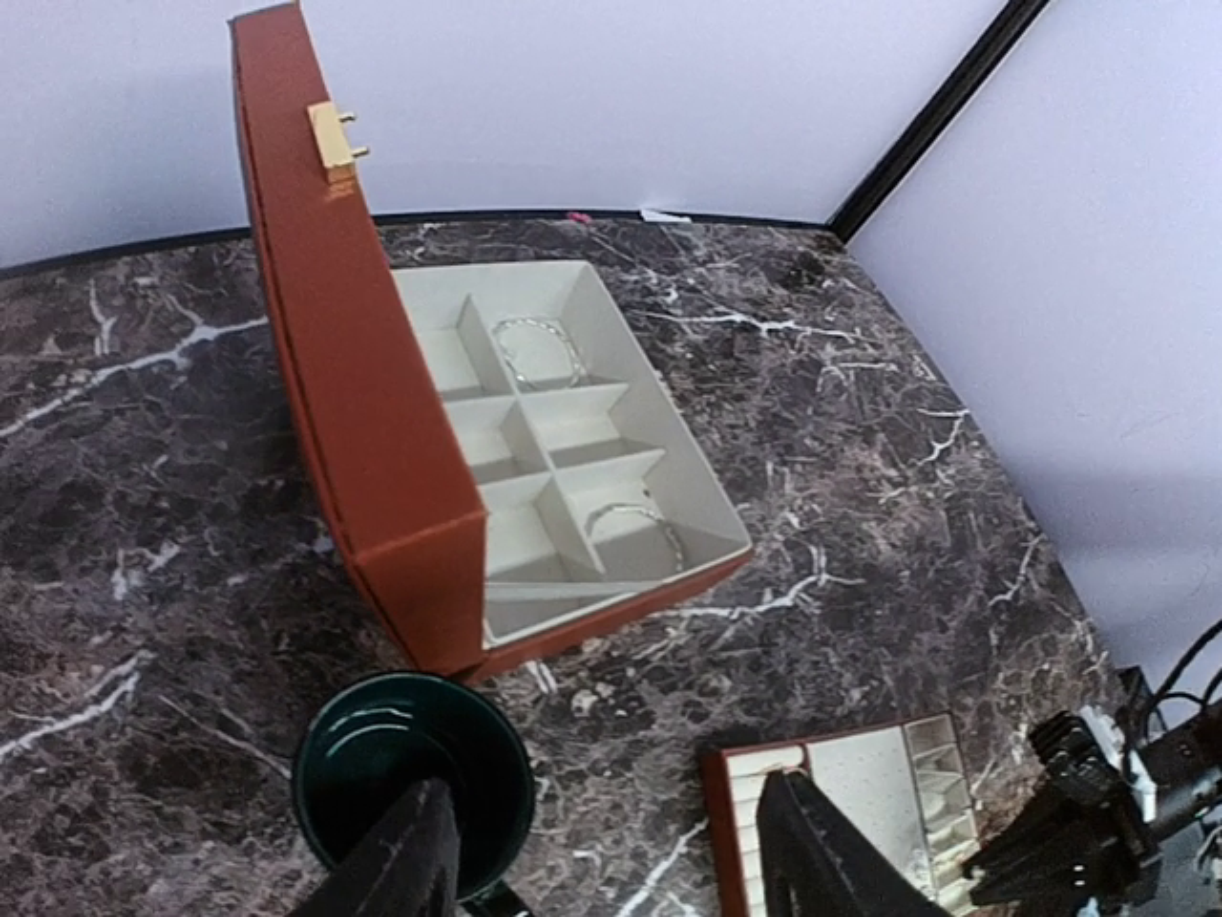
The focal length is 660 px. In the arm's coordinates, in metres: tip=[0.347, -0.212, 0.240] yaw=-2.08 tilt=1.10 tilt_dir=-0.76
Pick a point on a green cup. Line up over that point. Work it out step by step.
Green cup: pixel (392, 730)
Where the gripper would land: (400, 842)
Error right in the image ~ -0.010 m
Error up in the image ~ 0.051 m
Image right, in the arm's axes = (cos(yaw), sin(yaw)) = (cos(-2.08), sin(-2.08)) = (-0.487, -0.873)
Image up, in the arm's axes = (-sin(yaw), cos(yaw)) = (0.873, -0.487)
Move = error right * image right + error up * image up = -0.010 * (-0.487, -0.873) + 0.051 * (0.873, -0.487) = (0.049, -0.016) m
New position = tip + move = (0.347, -0.212) + (0.049, -0.016) = (0.396, -0.228) m
Distance to move = sqrt(0.049**2 + (-0.016)**2) = 0.052 m
Lined up already (within 0.02 m)? 0.052 >= 0.02, so no
